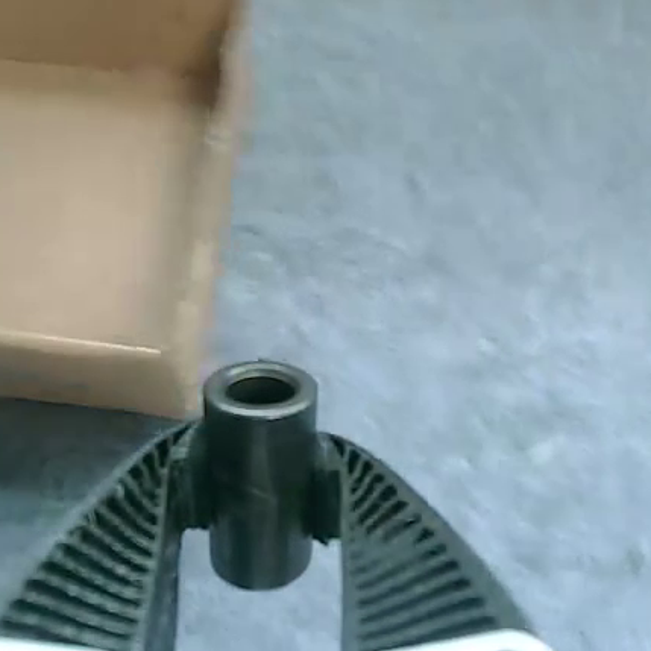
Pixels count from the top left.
The black sleeve @ [255, 480] has a width of 2 centimetres.
The maximum extent of the black sleeve @ [255, 480] is roughly 4 centimetres.
Along the camera's viewing axis, the black sleeve @ [255, 480] is 11 centimetres out.
